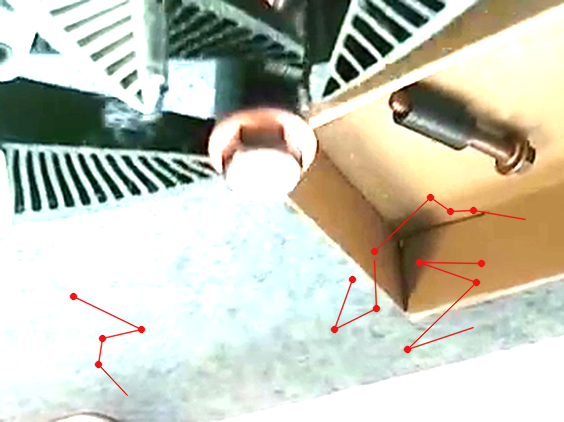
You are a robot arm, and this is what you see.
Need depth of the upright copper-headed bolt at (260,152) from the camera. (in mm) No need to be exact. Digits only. 142
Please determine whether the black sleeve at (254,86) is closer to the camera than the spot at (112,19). no
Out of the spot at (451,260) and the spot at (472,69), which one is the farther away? spot at (451,260)
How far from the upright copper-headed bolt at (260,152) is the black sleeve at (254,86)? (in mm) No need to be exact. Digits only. 15
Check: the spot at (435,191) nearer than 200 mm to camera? no
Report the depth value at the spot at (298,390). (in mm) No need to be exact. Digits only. 579
